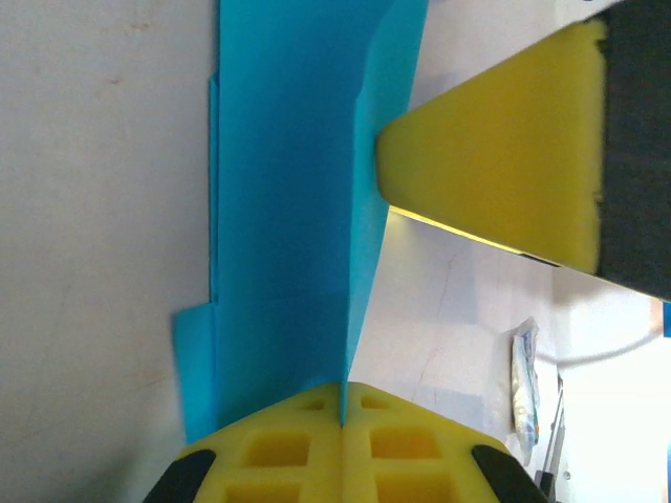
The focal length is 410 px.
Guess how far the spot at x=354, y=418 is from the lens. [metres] 0.07 metres.
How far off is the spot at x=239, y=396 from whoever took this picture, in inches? 3 inches.
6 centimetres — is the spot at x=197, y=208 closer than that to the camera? No.
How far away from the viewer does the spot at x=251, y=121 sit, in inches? 4 inches.
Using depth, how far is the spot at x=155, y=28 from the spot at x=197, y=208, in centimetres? 3 centimetres.
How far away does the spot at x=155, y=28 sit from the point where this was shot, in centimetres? 7 centimetres.
